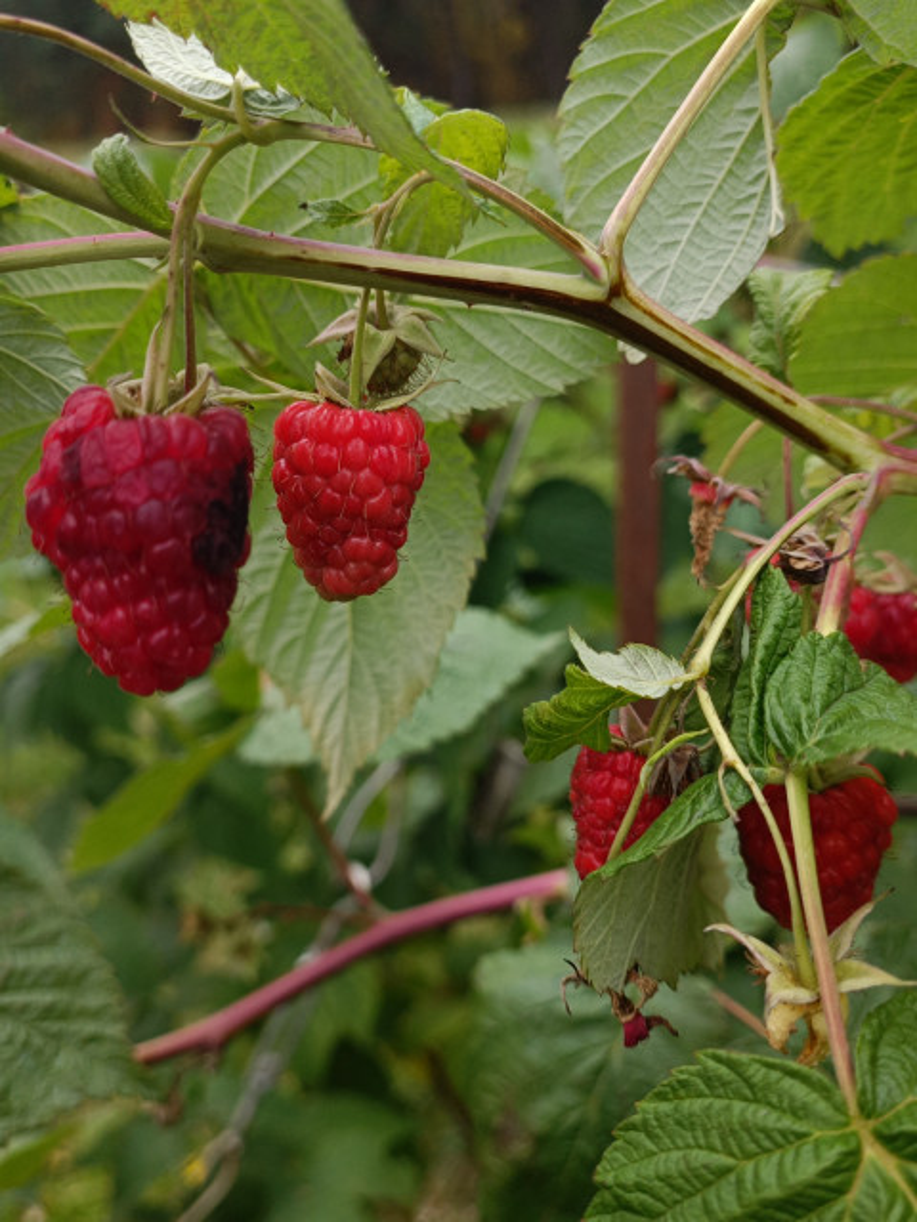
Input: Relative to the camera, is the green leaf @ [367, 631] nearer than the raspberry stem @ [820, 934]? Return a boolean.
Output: False
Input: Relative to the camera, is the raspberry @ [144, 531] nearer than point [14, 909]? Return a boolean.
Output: True
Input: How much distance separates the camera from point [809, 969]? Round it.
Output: About 17 cm.
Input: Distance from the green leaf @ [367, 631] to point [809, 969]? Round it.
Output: It's about 8 cm.
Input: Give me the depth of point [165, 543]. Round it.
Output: The depth is 17 cm.
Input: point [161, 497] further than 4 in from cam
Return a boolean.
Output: True
